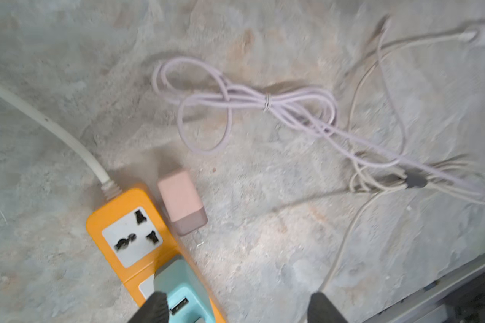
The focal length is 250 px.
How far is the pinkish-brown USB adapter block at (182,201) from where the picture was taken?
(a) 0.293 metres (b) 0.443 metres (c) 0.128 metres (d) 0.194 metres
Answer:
d
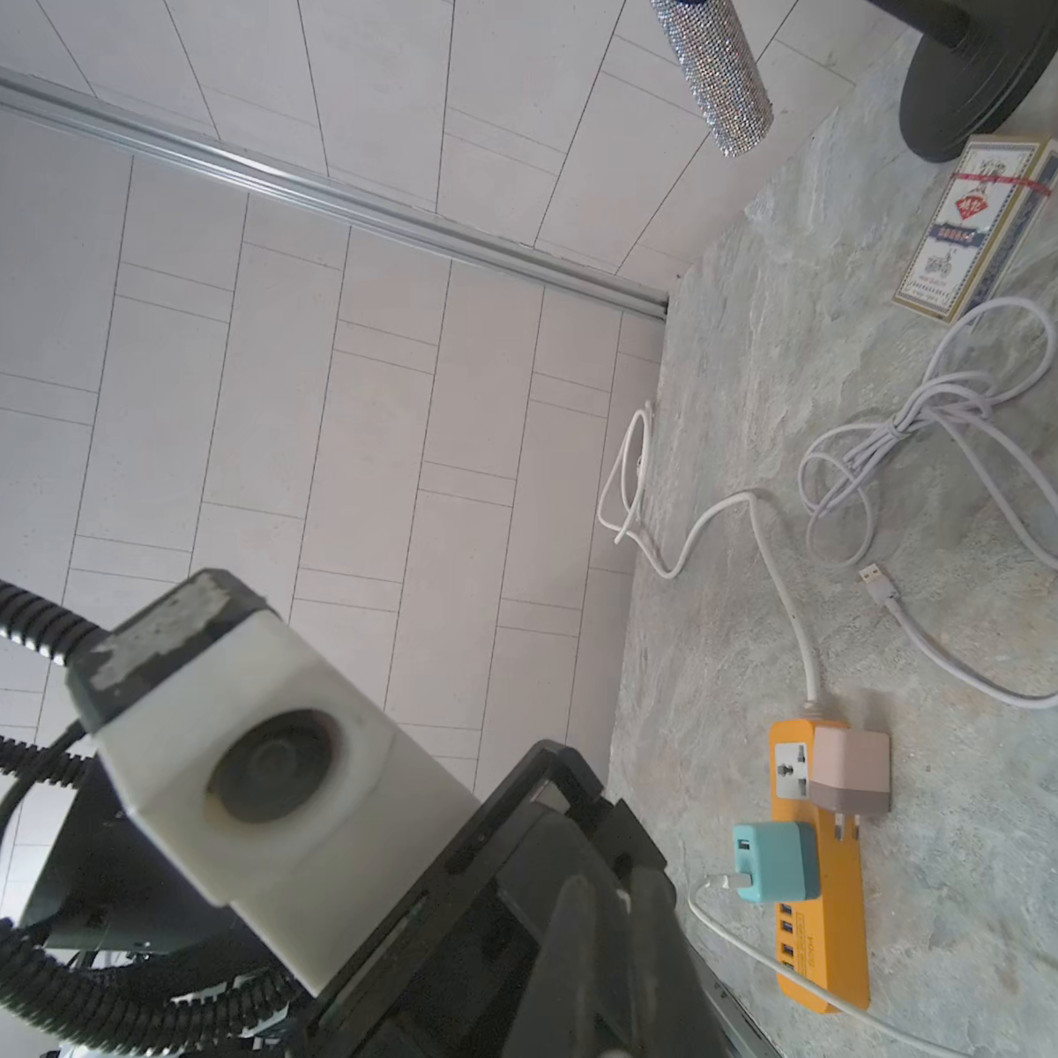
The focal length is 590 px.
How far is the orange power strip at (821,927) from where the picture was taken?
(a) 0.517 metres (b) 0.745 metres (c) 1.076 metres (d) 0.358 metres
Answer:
d
